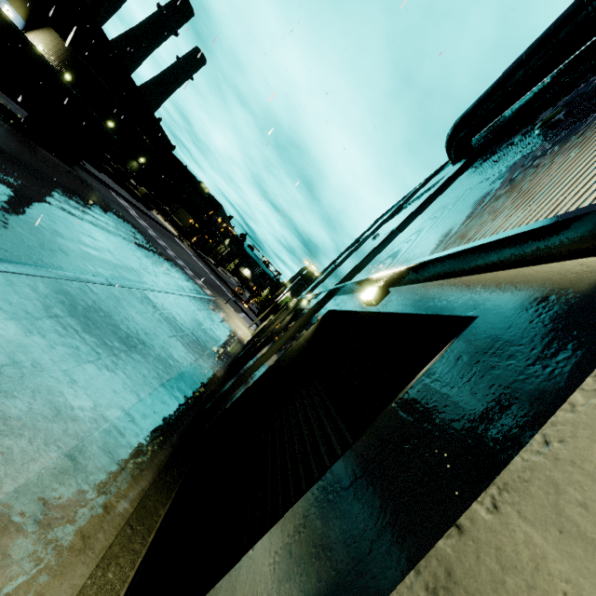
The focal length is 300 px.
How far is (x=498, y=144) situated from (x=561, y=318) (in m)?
8.47

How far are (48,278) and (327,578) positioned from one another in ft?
28.8

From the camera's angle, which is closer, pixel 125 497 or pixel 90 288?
pixel 125 497

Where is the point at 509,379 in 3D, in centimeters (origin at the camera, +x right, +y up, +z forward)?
(95, -36, 133)

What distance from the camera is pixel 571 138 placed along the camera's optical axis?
3.51 meters

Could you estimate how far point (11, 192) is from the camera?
10.1 metres

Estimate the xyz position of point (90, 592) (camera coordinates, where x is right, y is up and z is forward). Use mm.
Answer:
(-2267, -3224, 3260)

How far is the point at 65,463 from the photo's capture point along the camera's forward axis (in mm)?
4027

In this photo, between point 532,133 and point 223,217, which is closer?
point 532,133

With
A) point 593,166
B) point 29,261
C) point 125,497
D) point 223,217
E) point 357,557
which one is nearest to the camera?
point 357,557

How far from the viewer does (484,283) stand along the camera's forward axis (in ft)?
7.32

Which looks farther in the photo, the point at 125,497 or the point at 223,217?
the point at 223,217

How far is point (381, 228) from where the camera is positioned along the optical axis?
1554 centimetres

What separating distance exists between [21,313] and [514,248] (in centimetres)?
753

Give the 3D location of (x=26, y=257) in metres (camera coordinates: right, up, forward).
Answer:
(-7.04, 1.05, 7.73)

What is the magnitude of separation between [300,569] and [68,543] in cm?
359

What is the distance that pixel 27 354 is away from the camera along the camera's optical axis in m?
4.93

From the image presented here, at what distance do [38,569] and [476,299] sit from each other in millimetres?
4774

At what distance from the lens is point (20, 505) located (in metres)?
3.25

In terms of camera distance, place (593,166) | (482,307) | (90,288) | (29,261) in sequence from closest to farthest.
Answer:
(482,307) < (593,166) < (29,261) < (90,288)

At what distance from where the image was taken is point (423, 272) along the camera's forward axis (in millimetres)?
3135

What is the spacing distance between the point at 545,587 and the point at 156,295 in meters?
14.9

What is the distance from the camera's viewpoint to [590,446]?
0.70 meters
